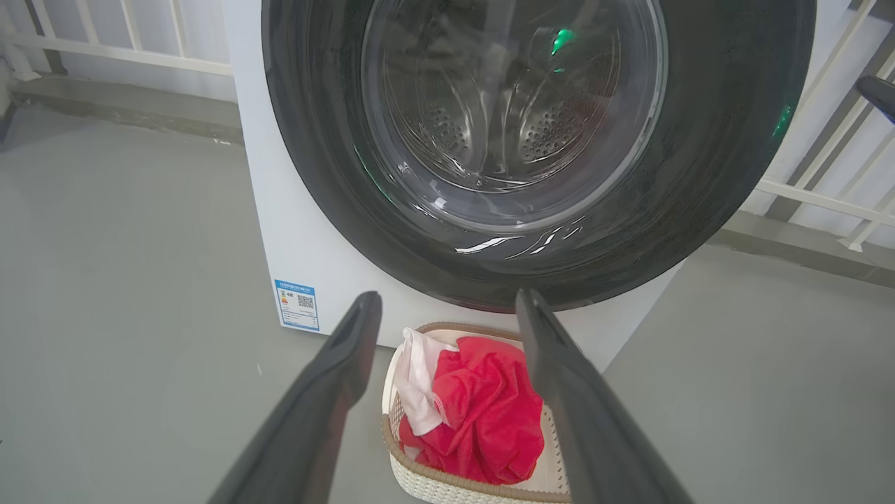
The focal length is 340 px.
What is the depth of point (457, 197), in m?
0.468
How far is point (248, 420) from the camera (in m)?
0.525
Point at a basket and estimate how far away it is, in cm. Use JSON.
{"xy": [433, 485], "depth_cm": 37.6}
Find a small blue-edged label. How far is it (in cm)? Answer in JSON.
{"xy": [296, 295], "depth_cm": 59.1}
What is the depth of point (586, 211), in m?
0.411
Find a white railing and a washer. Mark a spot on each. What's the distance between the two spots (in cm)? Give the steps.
White railing: pixel (169, 58), depth: about 121.2 cm
Washer: pixel (505, 144), depth: about 42.6 cm
Gap in the image plane: about 129.9 cm
Depth gap = 121.2 - 42.6 = 78.6 cm
Straight-line distance = sqrt(gap in the image plane^2 + depth gap^2) = sqrt(129.9^2 + 78.6^2) = 151.8 cm
